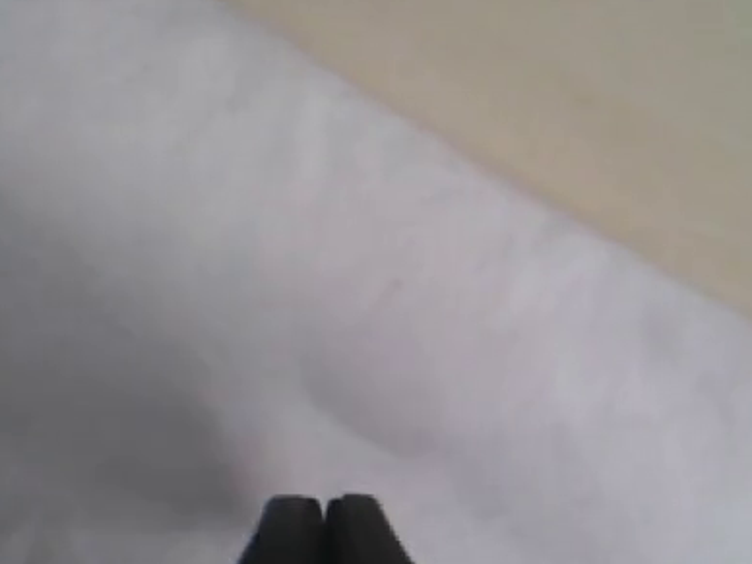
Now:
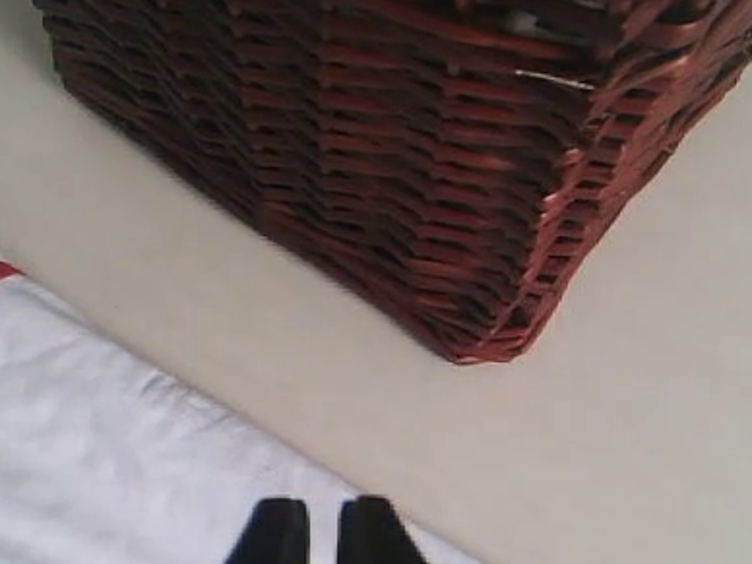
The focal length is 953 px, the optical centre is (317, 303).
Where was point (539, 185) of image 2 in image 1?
out of view
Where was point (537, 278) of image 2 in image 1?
out of view
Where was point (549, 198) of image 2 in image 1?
out of view
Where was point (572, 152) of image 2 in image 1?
out of view
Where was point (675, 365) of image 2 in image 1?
out of view
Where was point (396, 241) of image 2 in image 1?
out of view
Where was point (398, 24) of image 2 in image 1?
out of view
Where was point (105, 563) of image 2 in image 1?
out of view
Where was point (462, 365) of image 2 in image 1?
out of view
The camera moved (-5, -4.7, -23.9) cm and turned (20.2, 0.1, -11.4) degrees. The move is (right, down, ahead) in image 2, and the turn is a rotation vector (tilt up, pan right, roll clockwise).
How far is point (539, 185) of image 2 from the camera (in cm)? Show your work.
Match in image 1: out of view, so can't triangulate
Estimated depth ≈ 29.2 cm
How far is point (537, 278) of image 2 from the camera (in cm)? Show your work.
Match in image 1: out of view, so can't triangulate
Estimated depth ≈ 35.2 cm
